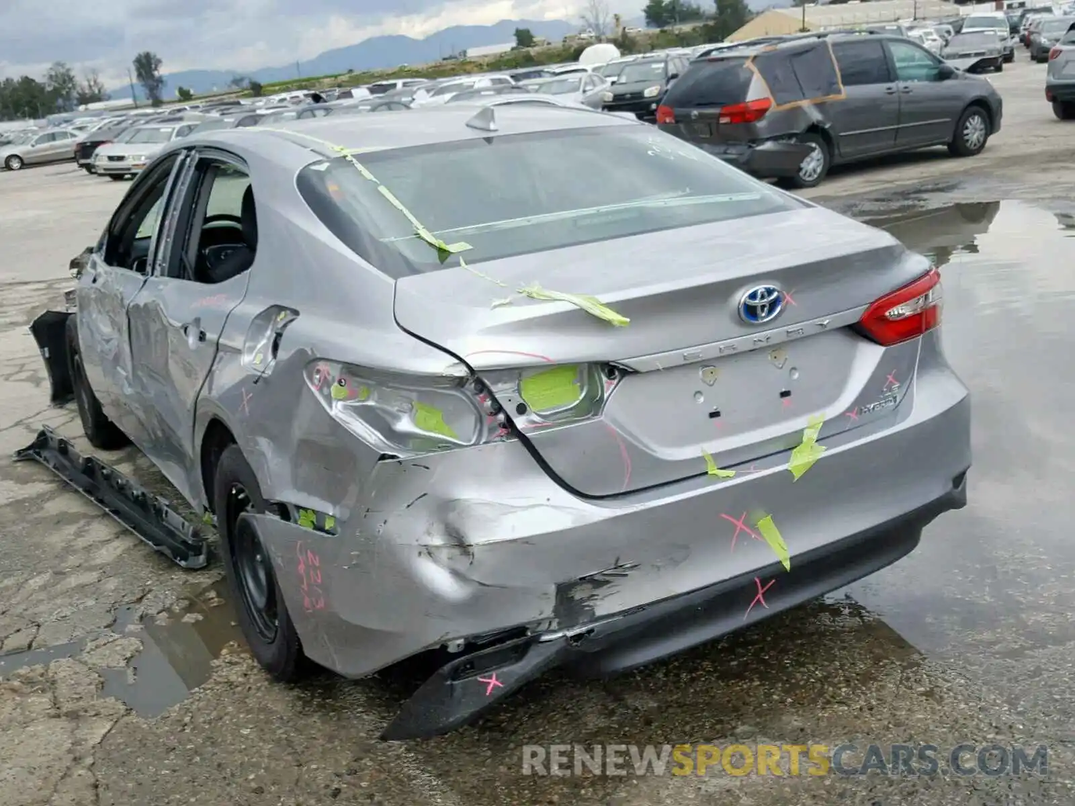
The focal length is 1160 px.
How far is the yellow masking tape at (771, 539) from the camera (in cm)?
292.8
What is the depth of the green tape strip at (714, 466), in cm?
286.3
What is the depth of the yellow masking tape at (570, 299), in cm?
274.6
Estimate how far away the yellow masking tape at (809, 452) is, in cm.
298.0
